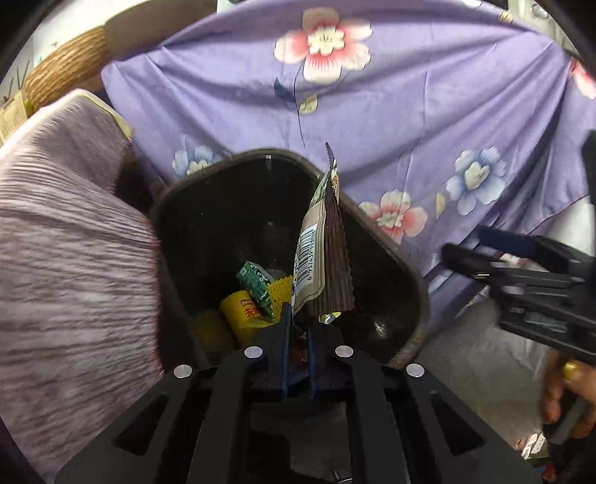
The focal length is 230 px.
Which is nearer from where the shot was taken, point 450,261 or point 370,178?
point 450,261

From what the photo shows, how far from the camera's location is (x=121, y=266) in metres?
0.074

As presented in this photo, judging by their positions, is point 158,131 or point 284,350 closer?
point 284,350

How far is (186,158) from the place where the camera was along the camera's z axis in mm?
420

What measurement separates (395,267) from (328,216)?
0.143 metres

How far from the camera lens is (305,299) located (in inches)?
3.53

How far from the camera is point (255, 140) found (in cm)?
38.4

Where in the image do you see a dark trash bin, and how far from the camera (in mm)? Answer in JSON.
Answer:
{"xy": [385, 241], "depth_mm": 216}

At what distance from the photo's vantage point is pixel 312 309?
85 millimetres

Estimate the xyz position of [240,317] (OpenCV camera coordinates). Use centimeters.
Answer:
(-10.7, 12.4, 39.9)

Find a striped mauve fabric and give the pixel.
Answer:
(67,238)

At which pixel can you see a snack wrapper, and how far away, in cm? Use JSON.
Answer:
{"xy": [324, 256], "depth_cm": 9.2}

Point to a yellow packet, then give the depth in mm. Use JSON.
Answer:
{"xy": [238, 315], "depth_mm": 400}

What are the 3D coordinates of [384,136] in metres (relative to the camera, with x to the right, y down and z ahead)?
(0.143, -0.190, 0.330)

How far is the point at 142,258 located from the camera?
8.7 cm

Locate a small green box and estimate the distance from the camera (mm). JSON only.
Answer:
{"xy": [255, 282], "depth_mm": 429}

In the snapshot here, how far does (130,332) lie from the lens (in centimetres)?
7.3

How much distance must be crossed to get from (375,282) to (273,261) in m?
0.263

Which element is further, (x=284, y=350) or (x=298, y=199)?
(x=298, y=199)

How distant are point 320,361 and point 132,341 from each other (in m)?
0.079

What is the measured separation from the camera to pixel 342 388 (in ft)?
0.209

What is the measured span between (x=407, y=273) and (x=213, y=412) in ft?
0.656

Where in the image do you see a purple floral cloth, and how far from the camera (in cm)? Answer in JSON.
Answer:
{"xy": [410, 111], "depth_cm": 28.1}
